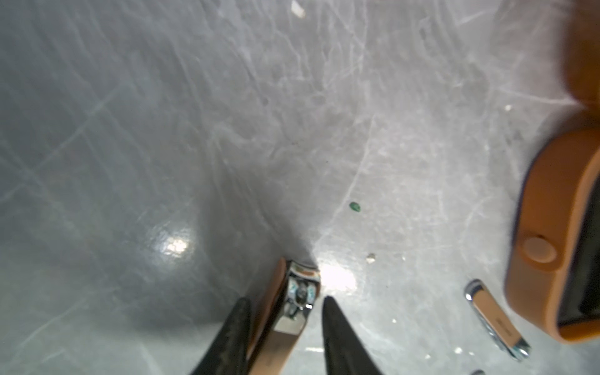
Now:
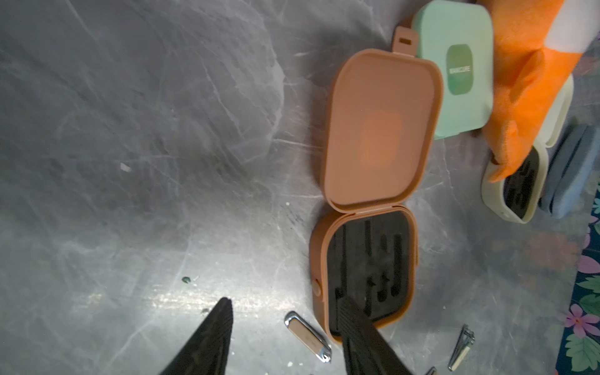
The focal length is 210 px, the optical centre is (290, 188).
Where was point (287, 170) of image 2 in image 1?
[523, 45]
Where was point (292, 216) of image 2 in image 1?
[510, 130]
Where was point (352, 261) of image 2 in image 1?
out of view
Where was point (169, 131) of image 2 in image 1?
out of view
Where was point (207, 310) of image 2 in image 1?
[374, 256]
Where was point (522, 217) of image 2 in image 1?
out of view
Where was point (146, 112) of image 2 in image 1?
out of view
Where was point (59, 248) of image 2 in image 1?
[210, 130]
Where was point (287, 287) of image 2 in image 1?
[479, 244]
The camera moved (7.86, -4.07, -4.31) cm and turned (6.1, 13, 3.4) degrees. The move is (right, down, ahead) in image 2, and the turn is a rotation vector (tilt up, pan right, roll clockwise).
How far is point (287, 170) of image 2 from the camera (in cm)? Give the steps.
In image 1: (523, 45)
Lens distortion: small, but non-square pixels can throw off triangulation
Depth by eye ≈ 16.3 cm
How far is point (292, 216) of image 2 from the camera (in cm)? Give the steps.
In image 1: (510, 130)
Lens distortion: small
Without the rotation = (510, 130) rotated by (-6.1, -13, -3.4) degrees = (422, 152)
Parallax in x = 422 − 292 = 130 px
Pixels from centre = 422 − 290 = 132 px
Depth = (focal length × move right − pixels from centre × move ahead) / parallax = (210 × 7.86 − 132 × (-4.31)) / 130 = (1650.6 − (-568.92)) / 130 = 2219.52 / 130 = 17.1 cm
